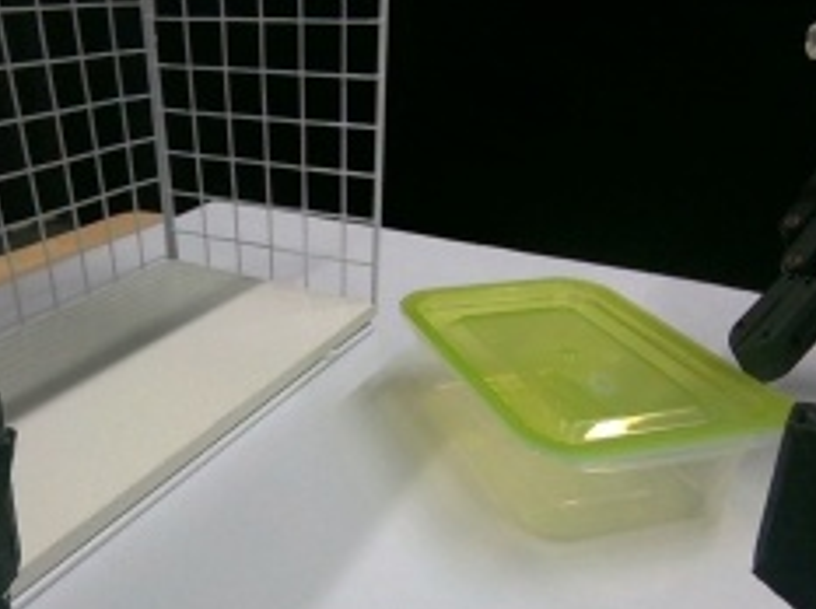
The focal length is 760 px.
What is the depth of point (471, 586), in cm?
26.8
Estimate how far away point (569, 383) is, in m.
0.312
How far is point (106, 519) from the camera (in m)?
0.288
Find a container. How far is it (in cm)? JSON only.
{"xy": [607, 421], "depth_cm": 27.0}
